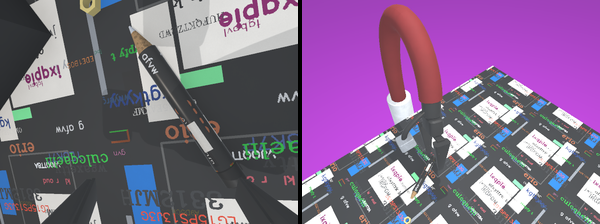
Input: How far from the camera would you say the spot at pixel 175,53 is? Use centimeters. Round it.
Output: 15 centimeters
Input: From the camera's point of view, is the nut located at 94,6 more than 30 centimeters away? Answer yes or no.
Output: no
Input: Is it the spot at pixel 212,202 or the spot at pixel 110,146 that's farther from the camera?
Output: the spot at pixel 110,146
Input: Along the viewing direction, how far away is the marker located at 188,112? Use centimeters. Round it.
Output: 13 centimeters
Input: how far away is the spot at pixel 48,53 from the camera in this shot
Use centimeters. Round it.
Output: 20 centimeters
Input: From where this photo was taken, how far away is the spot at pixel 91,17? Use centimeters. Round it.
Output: 17 centimeters
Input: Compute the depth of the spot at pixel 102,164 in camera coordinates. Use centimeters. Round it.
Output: 19 centimeters
